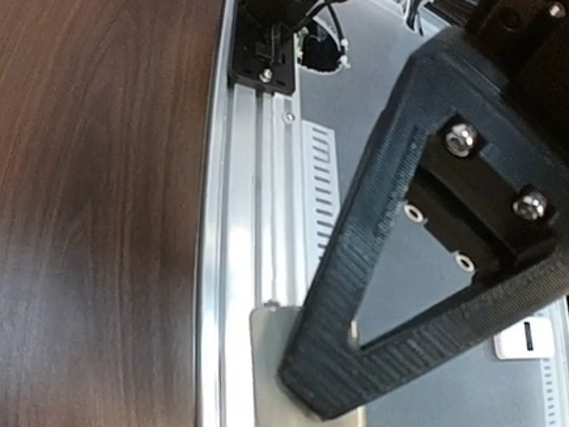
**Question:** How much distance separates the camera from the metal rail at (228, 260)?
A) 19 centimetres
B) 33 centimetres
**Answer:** B) 33 centimetres

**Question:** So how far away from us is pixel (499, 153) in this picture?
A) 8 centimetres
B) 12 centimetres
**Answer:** A) 8 centimetres

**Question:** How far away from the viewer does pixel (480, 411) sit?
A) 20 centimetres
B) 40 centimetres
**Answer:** B) 40 centimetres

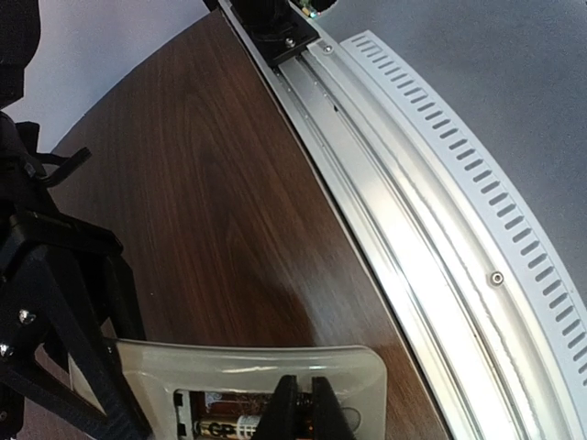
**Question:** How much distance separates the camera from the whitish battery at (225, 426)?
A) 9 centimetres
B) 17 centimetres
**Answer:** A) 9 centimetres

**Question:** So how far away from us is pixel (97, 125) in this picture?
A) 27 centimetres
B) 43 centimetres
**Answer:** B) 43 centimetres

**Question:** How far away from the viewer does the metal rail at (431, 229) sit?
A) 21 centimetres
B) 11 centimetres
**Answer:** A) 21 centimetres

